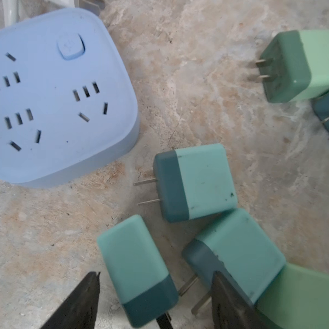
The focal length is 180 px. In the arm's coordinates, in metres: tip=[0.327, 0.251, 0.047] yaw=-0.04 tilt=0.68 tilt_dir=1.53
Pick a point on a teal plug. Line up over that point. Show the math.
Teal plug: at (138, 270)
Spot straight below the gripper: (148, 282)
Offset right in the image ≈ -0.004 m
Offset up in the image ≈ 0.007 m
Image right, in the arm's axes = (cos(yaw), sin(yaw)) = (cos(-0.04), sin(-0.04)) = (0.999, -0.040)
Image up, in the arm's axes = (-sin(yaw), cos(yaw)) = (0.040, 0.999)
Move = offset right · image right + offset up · image up = -0.004 · (0.999, -0.040) + 0.007 · (0.040, 0.999) = (-0.004, 0.007) m
New position = tip + move = (0.327, 0.251) + (-0.004, 0.007) = (0.323, 0.258) m
Distance to move = √((-0.004)² + 0.007²) = 0.008 m
Already lined up (within 0.02 m)? 0.008 < 0.02, so yes
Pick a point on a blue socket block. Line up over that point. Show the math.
Blue socket block: at (47, 97)
Spot straight below the gripper: (148, 282)
Offset right in the image ≈ -0.061 m
Offset up in the image ≈ 0.097 m
Image right, in the arm's axes = (cos(yaw), sin(yaw)) = (cos(-0.04), sin(-0.04)) = (0.999, -0.040)
Image up, in the arm's axes = (-sin(yaw), cos(yaw)) = (0.040, 0.999)
Move = offset right · image right + offset up · image up = -0.061 · (0.999, -0.040) + 0.097 · (0.040, 0.999) = (-0.057, 0.099) m
New position = tip + move = (0.327, 0.251) + (-0.057, 0.099) = (0.270, 0.350) m
Distance to move = √((-0.057)² + 0.099²) = 0.114 m
Already lined up (within 0.02 m)? 0.114 ≥ 0.02, so no
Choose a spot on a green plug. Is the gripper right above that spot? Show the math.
Green plug: at (307, 296)
Spot straight below the gripper: (148, 282)
Offset right in the image ≈ 0.092 m
Offset up in the image ≈ -0.011 m
Image right, in the arm's axes = (cos(yaw), sin(yaw)) = (cos(-0.04), sin(-0.04)) = (0.999, -0.040)
Image up, in the arm's axes = (-sin(yaw), cos(yaw)) = (0.040, 0.999)
Move = offset right · image right + offset up · image up = 0.092 · (0.999, -0.040) + (-0.011) · (0.040, 0.999) = (0.091, -0.015) m
New position = tip + move = (0.327, 0.251) + (0.091, -0.015) = (0.418, 0.236) m
Distance to move = √(0.091² + (-0.015)²) = 0.092 m
Lined up (within 0.02 m)? 0.092 ≥ 0.02, so no
